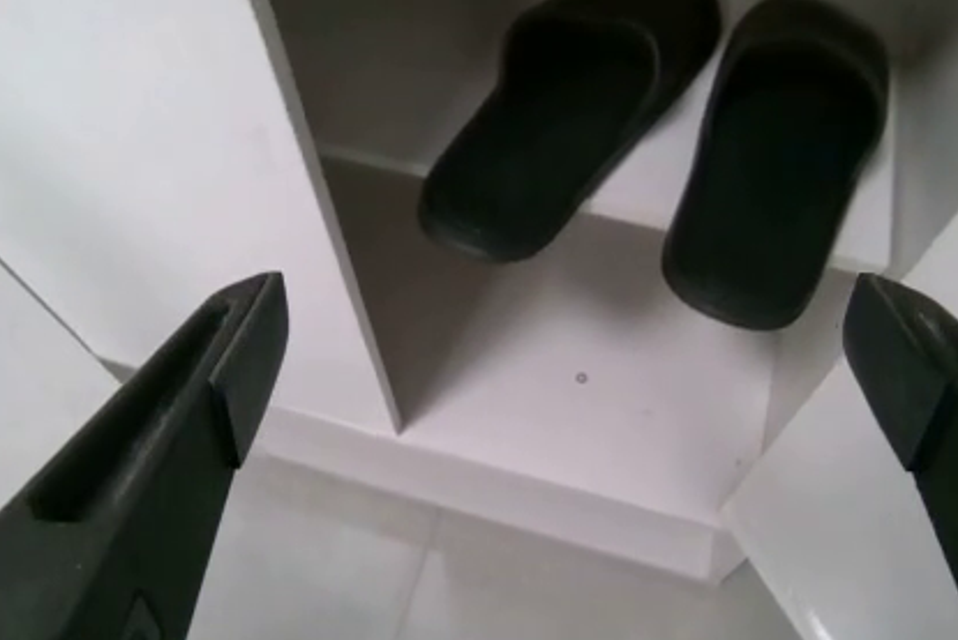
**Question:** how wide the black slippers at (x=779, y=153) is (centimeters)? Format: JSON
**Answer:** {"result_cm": 8.4}

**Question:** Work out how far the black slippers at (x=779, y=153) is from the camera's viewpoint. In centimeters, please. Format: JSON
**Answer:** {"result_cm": 38.3}

